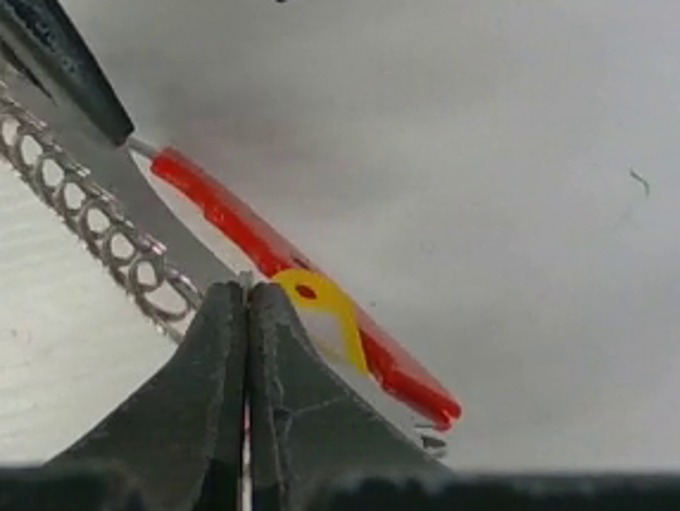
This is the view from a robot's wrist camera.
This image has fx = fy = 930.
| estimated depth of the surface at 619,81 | 0.295 m |
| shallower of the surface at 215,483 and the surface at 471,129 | the surface at 215,483 |
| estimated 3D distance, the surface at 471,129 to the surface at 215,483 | 0.227 m |
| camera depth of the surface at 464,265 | 0.292 m |
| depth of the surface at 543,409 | 0.302 m |
